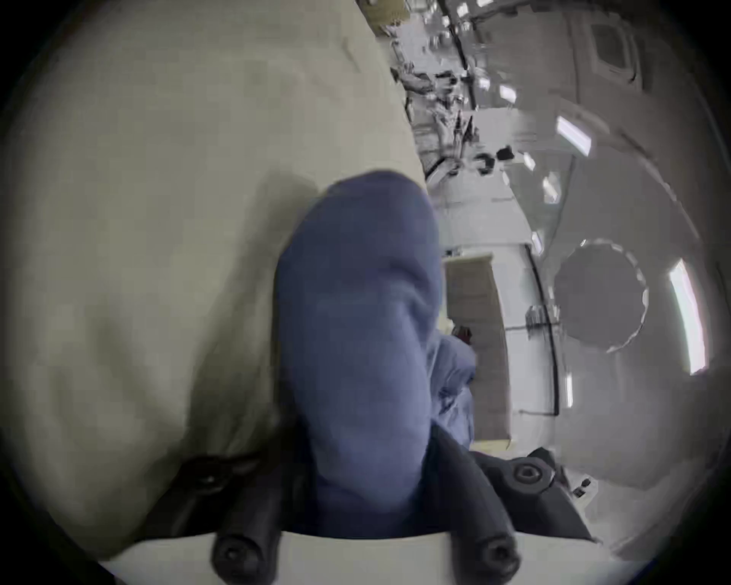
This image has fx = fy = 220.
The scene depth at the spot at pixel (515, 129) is 3.54 m.
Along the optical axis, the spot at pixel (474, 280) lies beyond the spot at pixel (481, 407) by 0.38 m.
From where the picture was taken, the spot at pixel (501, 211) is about 2.77 m away.
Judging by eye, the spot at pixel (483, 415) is 0.85 m from the camera.
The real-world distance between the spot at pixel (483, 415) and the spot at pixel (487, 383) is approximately 0.16 m.
